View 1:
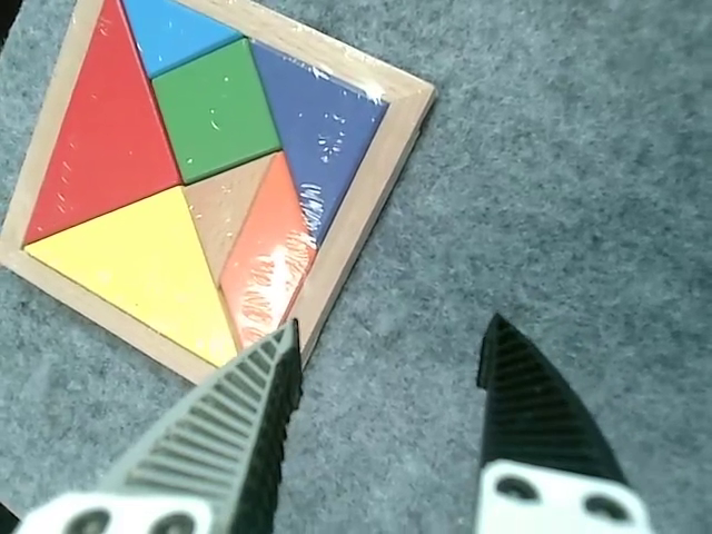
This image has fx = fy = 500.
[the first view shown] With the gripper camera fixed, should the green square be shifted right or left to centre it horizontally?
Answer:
right
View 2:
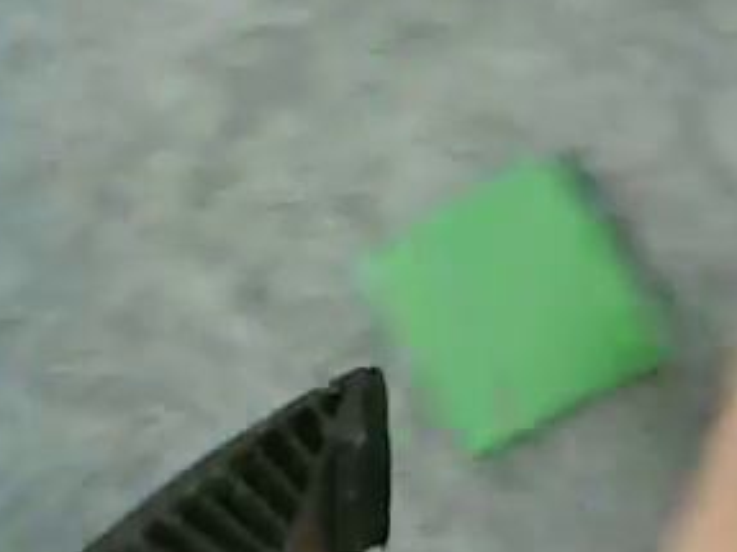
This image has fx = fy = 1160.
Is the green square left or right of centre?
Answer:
right
